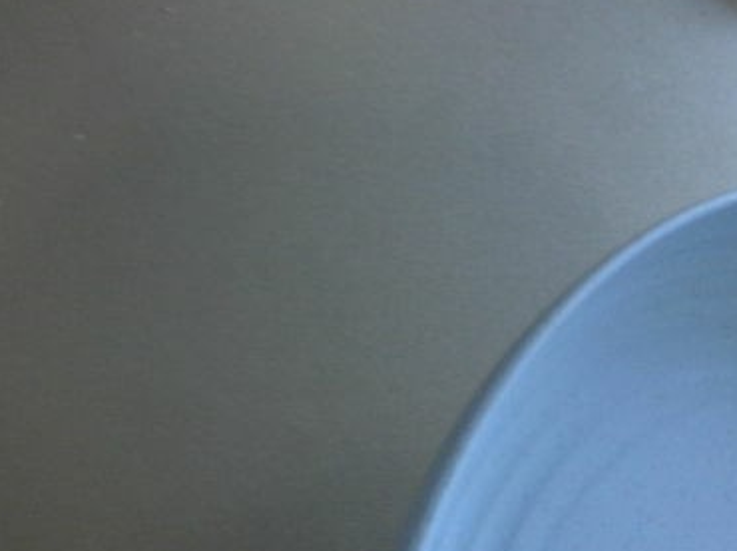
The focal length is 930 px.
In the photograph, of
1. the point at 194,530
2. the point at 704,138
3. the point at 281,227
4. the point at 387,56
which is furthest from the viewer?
the point at 704,138

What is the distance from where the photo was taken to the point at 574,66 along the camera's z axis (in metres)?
0.252

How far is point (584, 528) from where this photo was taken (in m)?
0.184

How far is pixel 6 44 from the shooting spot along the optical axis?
185 millimetres

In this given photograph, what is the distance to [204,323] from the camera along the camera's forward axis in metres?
0.193

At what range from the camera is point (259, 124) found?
0.678 feet

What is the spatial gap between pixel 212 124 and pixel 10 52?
0.044 meters

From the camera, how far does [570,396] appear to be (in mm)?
180

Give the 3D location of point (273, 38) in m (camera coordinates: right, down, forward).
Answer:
(-0.022, -0.053, 0.211)

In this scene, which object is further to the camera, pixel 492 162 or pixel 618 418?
pixel 492 162

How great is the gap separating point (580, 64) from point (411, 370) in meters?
0.098

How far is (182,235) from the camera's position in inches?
7.64

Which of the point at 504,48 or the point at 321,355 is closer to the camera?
the point at 321,355

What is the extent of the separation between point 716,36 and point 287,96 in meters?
0.138

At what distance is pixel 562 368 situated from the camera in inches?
6.96

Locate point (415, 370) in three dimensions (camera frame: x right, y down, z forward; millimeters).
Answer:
(11, 22, 214)

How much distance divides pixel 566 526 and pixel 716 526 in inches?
1.44

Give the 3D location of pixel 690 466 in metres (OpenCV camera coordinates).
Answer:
(0.066, 0.040, 0.196)

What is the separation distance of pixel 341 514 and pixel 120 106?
0.326 ft

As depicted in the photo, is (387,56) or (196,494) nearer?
(196,494)

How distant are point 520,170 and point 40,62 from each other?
0.118 meters

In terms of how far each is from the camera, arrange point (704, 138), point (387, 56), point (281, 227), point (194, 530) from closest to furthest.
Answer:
point (194, 530), point (281, 227), point (387, 56), point (704, 138)

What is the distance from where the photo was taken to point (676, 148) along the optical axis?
264 millimetres
